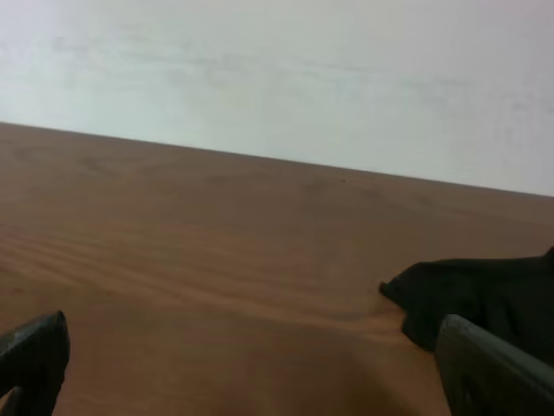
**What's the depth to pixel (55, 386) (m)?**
0.086 m.

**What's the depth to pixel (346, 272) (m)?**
0.388 m.

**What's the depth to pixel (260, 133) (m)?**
0.603 m.

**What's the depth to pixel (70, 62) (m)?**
0.576 m.

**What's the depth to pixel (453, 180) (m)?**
0.610 m.

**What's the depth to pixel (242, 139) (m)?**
0.611 m.

